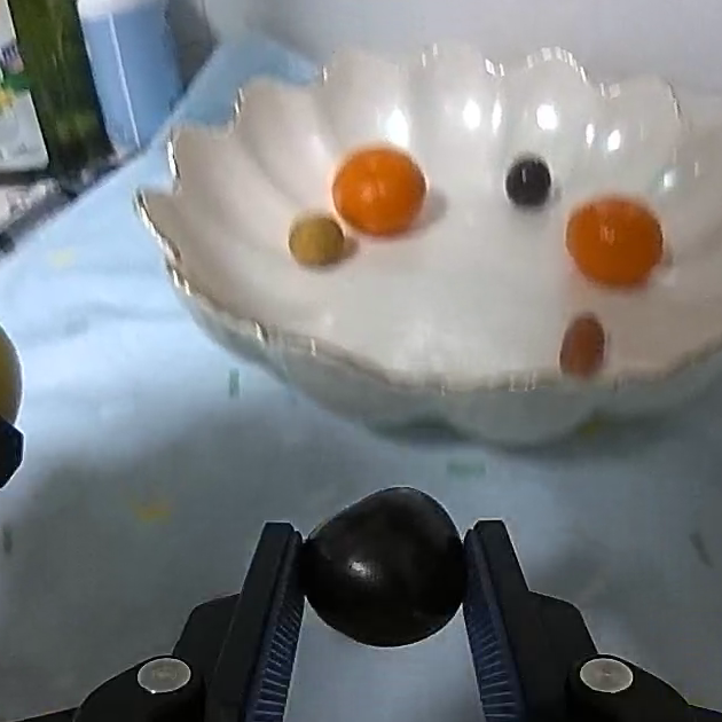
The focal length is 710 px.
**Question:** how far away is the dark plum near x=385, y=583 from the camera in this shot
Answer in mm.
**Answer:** 109 millimeters.

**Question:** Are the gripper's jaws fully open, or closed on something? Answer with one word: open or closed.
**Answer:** Closed

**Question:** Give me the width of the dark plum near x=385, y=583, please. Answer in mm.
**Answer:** 28 millimeters.

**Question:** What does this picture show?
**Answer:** A gripper holds a dark, shiny round object in front of a white scalloped bowl containing orange fruits and a few smaller round items.

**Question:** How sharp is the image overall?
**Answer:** Somewhat soft and blurry

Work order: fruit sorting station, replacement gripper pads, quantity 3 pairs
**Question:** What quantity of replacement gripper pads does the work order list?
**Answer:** 3 pairs

